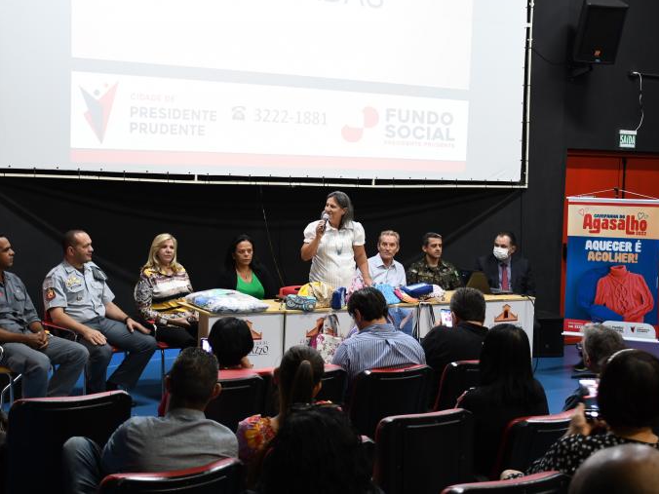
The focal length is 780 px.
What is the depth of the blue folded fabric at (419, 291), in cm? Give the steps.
Opposite edges: (400, 289), (433, 286)
Physical size parallel to the image plane ≈ 24.1 cm
Size in pixels = √((433 − 400)² + (289 − 286)²) = 33 px
Distance from the camera = focal length × physical size ÷ size in pixels = 780 × 24.1 ÷ 33 = 569.6 cm
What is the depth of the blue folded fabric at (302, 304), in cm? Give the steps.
Opposite edges: (284, 301), (316, 304)
Physical size parallel to the image plane ≈ 21.7 cm
Size in pixels = √((316 − 284)² + (304 − 301)²) = 32 px
Distance from the camera = focal length × physical size ÷ size in pixels = 780 × 21.7 ÷ 32 = 528.9 cm
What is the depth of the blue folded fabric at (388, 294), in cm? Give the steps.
Opposite edges: (380, 283), (397, 304)
Physical size parallel to the image plane ≈ 19.0 cm
Size in pixels = √((397 − 380)² + (304 − 283)²) = 27 px
Distance from the camera = focal length × physical size ÷ size in pixels = 780 × 19.0 ÷ 27 = 548.9 cm
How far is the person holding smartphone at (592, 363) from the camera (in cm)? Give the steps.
Opposite edges: (623, 338), (563, 409)
Physical size parallel to the image plane ≈ 38.3 cm
Size in pixels = √((623 − 563)² + (409 − 338)²) = 93 px
Distance from the camera = focal length × physical size ÷ size in pixels = 780 × 38.3 ÷ 93 = 321.2 cm
